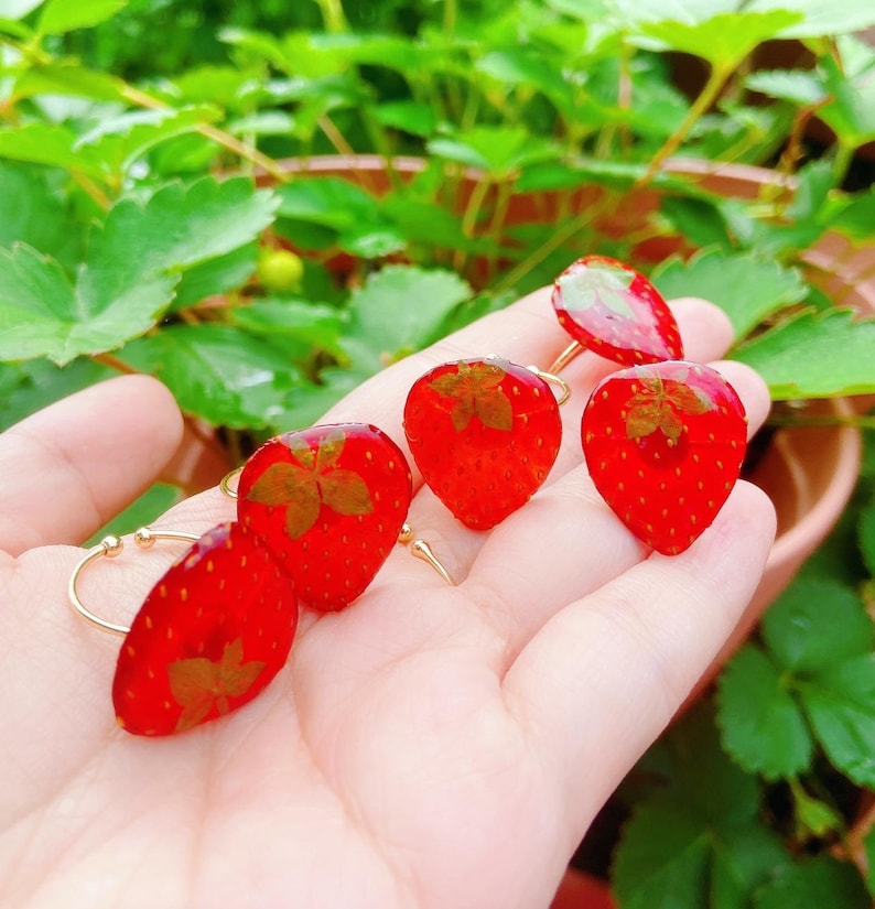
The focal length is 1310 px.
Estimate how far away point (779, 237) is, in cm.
44.3
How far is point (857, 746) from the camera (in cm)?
39.5
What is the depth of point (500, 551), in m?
0.350
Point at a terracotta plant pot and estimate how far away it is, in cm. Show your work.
Location: (792, 455)
Edge pixels: (374, 155), (850, 495)
Apparent size = sqrt((850 - 374)^2 + (495 - 155)^2) = 585 px
Actual size ≈ 20.0 cm
Distance from the camera = focal length * actual size / apparent size = 1310 * 20.0 / 585 = 44.8 cm
